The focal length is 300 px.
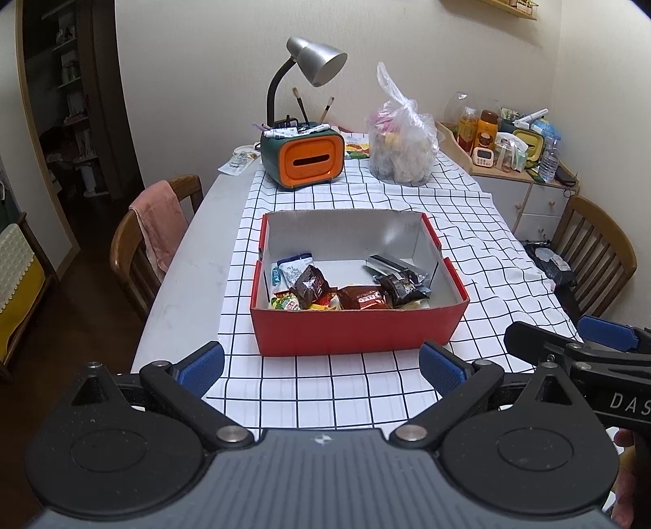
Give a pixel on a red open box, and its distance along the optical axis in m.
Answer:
[358,336], 0.391 m

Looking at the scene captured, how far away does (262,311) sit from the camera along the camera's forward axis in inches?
13.72

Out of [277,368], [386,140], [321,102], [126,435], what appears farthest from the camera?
[321,102]

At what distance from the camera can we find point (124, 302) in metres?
1.482

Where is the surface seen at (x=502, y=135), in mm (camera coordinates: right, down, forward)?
(662, -498, 897)

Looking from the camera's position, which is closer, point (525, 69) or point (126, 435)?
point (126, 435)

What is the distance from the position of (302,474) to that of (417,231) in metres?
0.532

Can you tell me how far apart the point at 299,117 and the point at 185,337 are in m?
0.938

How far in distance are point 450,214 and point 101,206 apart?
2939 millimetres

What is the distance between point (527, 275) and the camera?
53.6cm

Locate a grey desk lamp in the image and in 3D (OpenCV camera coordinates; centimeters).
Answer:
[315, 65], at (-1.7, -55.9, 69.6)

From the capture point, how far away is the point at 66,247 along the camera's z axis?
5.333 ft

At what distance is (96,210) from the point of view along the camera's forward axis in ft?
7.402

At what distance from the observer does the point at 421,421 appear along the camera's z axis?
63 mm

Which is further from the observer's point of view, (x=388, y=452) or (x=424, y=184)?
(x=424, y=184)

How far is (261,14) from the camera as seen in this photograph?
0.766 m

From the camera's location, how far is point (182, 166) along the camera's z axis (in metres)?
1.140

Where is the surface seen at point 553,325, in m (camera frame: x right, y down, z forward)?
(0.441, 0.104, 0.450)

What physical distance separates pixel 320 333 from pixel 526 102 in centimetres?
136.6

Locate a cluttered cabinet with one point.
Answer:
(516,163)
